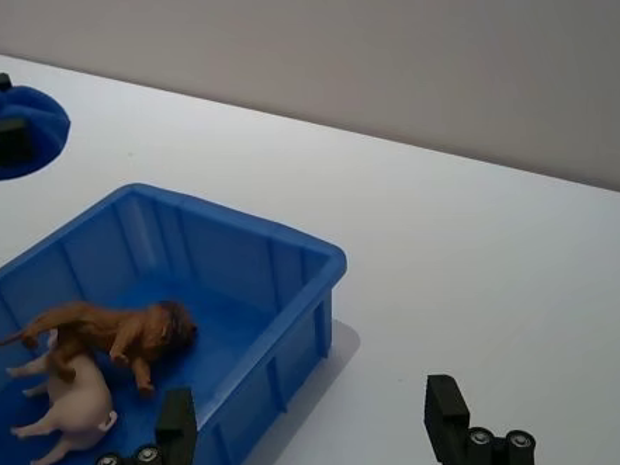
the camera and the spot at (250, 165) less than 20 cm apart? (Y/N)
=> N
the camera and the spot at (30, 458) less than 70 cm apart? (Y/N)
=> Y
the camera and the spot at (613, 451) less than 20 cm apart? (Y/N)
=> N
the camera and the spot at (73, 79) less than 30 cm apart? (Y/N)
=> N
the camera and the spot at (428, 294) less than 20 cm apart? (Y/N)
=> N
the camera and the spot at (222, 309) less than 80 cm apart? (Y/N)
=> Y
